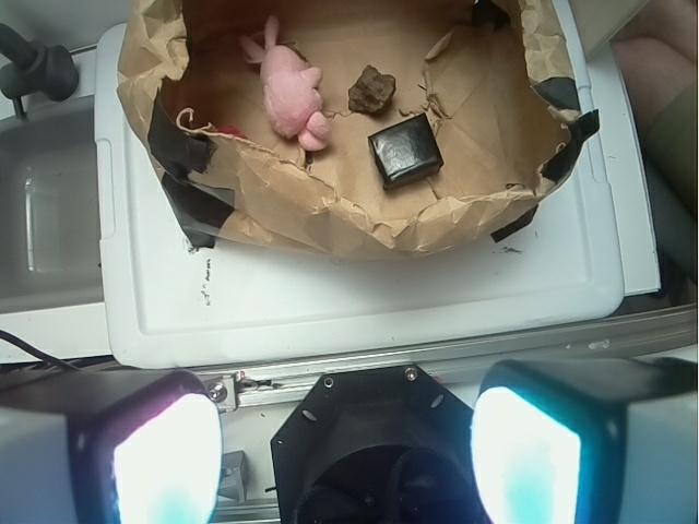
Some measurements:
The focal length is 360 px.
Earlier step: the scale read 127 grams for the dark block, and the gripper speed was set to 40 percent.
### Tell me the distance from the viewpoint to the point seen at (360,295). Roughly is fine.
Approx. 282 mm.

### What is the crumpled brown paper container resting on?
It is resting on a white plastic surface that looks like a lid or board.

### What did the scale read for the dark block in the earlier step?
The scale read 127 grams for the dark block.

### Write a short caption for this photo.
Robot gripper above a few small objects

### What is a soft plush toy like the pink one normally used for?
It is normally used for playing with or cuddling.

